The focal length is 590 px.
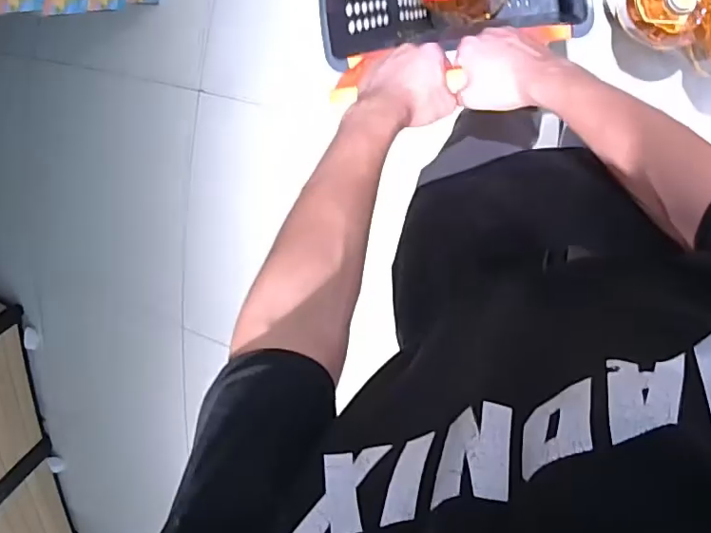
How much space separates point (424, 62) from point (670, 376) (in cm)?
40.5

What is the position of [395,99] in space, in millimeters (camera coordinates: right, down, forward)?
(32, -151, 513)

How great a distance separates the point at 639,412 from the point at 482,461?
0.221 ft

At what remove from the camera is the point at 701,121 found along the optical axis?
106.3 cm

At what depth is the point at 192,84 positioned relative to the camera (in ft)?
5.19

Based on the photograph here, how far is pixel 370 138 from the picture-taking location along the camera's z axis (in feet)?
1.57

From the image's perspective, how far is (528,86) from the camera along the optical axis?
0.48 metres

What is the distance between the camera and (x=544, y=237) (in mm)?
423

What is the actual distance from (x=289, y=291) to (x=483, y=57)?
0.30m

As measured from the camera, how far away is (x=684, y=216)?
0.34 metres

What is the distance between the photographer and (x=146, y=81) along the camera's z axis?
5.114 ft

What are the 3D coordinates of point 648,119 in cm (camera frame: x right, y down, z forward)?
(20.5, -10.8, 36.9)

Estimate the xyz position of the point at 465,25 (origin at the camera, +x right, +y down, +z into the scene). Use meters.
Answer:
(0.217, -0.520, 1.160)

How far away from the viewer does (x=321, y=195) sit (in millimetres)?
436

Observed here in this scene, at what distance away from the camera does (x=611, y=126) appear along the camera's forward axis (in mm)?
392
